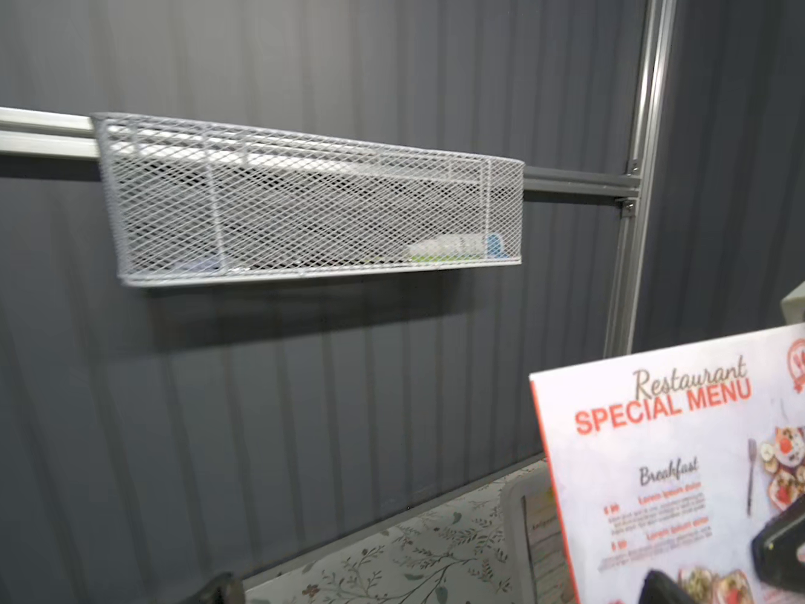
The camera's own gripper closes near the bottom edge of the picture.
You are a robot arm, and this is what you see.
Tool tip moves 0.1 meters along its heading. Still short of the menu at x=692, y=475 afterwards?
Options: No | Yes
No
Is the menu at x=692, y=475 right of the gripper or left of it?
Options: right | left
right
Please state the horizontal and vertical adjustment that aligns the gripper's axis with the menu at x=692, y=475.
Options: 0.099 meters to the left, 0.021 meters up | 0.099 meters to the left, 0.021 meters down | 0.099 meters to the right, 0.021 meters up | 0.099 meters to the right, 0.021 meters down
0.099 meters to the right, 0.021 meters down
